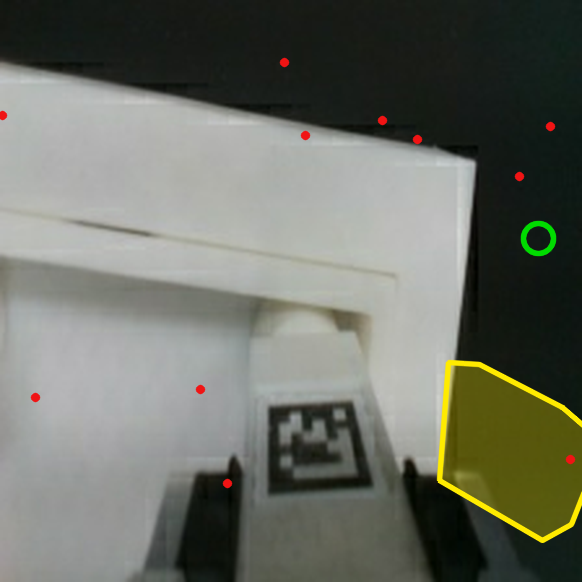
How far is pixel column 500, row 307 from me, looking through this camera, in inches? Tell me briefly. Roughly 6.0 inches.
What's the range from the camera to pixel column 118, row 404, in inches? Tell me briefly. About 5.6 inches.
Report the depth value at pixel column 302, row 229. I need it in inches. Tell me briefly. 4.5 inches or so.
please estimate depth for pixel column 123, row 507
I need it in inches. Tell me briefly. 5.8 inches.
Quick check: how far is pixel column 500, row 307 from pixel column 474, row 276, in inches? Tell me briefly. Estimated: 0.5 inches.
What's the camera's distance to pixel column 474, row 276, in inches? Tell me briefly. Pixel column 474, row 276 sits about 5.9 inches away.
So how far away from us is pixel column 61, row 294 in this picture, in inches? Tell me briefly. Close to 5.4 inches.
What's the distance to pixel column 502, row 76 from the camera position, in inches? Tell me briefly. Its depth is about 5.6 inches.
